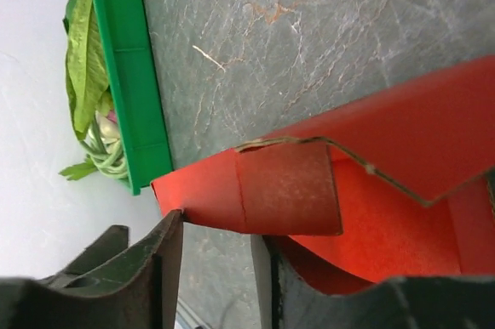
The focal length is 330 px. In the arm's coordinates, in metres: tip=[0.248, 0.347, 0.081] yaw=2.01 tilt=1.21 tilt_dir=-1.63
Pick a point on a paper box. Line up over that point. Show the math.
Paper box: at (286, 190)
Going straight down, the gripper lands at: (215, 219)
Gap right in the picture ≈ 0.054 m
Gap up in the picture ≈ 0.039 m
Picture right, in the arm's axes = (cos(yaw), sin(yaw)) = (cos(2.01), sin(2.01)) = (-0.425, 0.905)
Picture up, in the arm's axes = (-sin(yaw), cos(yaw)) = (-0.905, -0.425)
Move = gap right × picture right + gap up × picture up = 0.054 × (-0.425, 0.905) + 0.039 × (-0.905, -0.425) = (-0.058, 0.032) m
New position = tip + move = (0.248, 0.347) + (-0.058, 0.032) = (0.190, 0.379) m
Length of the move = √((-0.058)² + 0.032²) = 0.066 m
Already lined up (within 0.02 m)? 0.066 ≥ 0.02, so no
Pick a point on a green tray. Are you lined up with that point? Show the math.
Green tray: at (123, 76)
Going straight down, the gripper lands at: (215, 219)
Gap right in the picture ≈ -0.326 m
Gap up in the picture ≈ 0.025 m
Picture right, in the arm's axes = (cos(yaw), sin(yaw)) = (cos(2.01), sin(2.01)) = (-0.425, 0.905)
Picture up, in the arm's axes = (-sin(yaw), cos(yaw)) = (-0.905, -0.425)
Move = gap right × picture right + gap up × picture up = -0.326 × (-0.425, 0.905) + 0.025 × (-0.905, -0.425) = (0.116, -0.306) m
New position = tip + move = (0.248, 0.347) + (0.116, -0.306) = (0.364, 0.041) m
Length of the move = √(0.116² + (-0.306)²) = 0.327 m
Lined up (within 0.02 m)? 0.327 ≥ 0.02, so no
